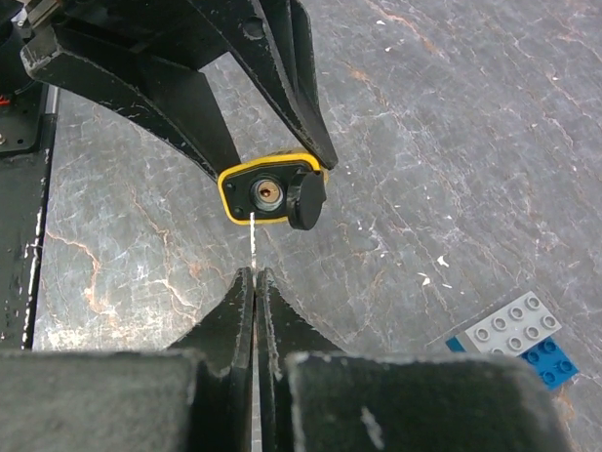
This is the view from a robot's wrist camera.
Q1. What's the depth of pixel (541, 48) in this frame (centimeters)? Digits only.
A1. 52

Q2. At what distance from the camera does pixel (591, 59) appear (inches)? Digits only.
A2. 20

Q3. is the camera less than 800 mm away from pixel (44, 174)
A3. Yep.

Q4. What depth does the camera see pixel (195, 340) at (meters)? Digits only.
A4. 0.08

